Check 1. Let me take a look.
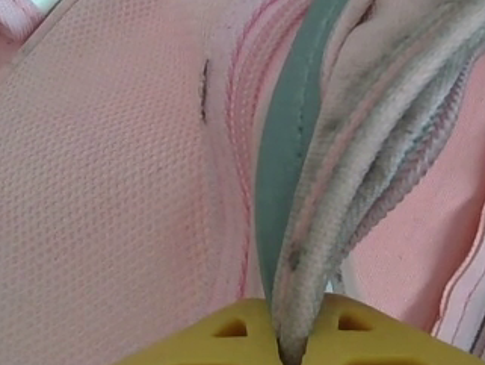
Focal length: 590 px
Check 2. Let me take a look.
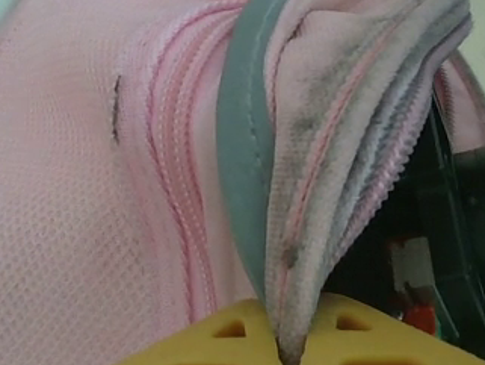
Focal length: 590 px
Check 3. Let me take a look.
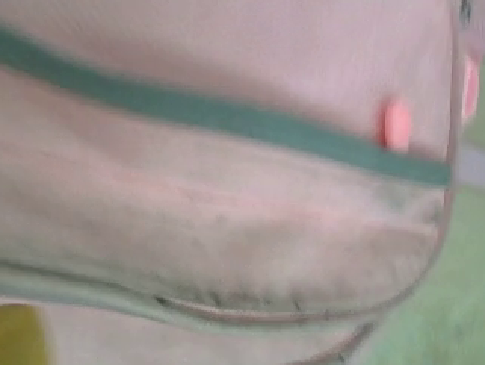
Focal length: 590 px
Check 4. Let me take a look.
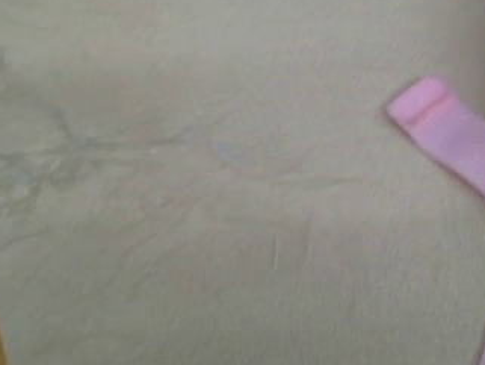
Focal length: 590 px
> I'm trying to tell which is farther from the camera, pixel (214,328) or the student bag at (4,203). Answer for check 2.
student bag at (4,203)
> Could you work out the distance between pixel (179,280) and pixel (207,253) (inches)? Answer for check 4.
0.5
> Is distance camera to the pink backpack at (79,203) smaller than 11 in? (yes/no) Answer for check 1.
yes
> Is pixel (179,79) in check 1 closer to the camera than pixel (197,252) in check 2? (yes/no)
no
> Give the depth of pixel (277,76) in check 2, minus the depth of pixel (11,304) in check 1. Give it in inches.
-2.3
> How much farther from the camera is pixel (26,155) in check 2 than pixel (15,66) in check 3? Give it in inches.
1.1
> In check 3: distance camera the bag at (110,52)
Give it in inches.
6.3
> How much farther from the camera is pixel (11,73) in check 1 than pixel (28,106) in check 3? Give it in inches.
1.0
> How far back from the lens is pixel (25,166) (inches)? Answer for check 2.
6.9
